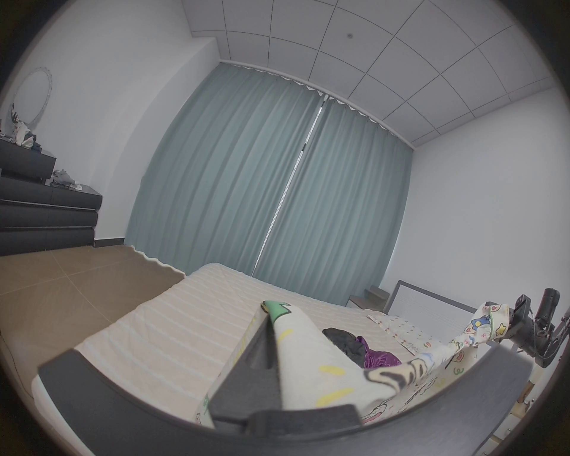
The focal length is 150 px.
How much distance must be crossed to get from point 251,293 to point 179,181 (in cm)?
144.8

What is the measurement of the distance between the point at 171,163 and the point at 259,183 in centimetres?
110.6

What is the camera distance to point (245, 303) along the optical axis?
83.8cm

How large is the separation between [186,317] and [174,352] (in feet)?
0.658

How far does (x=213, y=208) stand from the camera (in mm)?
1541

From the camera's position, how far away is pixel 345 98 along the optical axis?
5.514ft

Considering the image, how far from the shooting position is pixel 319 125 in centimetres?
167.1

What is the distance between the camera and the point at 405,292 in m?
1.351

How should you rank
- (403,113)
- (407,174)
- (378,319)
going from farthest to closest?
(407,174) → (403,113) → (378,319)

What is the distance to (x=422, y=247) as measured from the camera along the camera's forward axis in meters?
1.382

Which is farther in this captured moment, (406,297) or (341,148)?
(341,148)

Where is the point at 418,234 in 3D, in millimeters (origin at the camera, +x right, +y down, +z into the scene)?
(1619, 82, 1489)

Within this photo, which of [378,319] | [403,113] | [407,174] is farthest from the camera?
[407,174]

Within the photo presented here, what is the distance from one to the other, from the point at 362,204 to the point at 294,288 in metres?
1.283

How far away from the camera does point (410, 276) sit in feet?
4.629

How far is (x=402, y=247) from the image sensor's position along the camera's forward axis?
1.689 m

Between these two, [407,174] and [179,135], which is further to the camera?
[407,174]

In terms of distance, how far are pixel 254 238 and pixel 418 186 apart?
7.481 ft

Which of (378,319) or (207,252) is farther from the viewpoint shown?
(207,252)

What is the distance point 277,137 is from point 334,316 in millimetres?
1883

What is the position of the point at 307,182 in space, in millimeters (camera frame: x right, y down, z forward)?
(250, -502, 1653)

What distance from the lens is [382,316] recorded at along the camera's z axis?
3.810 feet

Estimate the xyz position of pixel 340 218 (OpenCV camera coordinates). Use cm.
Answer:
(63.9, -10.6, 170.8)
